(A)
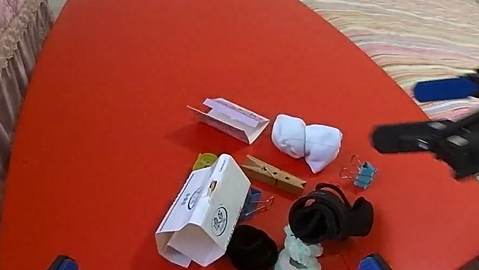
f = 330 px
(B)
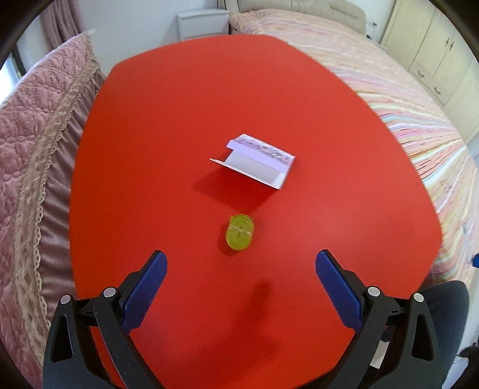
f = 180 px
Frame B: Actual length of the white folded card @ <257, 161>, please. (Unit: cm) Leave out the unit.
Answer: 6.5
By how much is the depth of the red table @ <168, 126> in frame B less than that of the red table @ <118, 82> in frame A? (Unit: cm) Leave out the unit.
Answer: 19.1
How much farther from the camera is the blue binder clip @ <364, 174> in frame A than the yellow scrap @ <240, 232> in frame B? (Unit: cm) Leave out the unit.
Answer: 15.0
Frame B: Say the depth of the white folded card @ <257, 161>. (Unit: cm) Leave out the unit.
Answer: 18.7
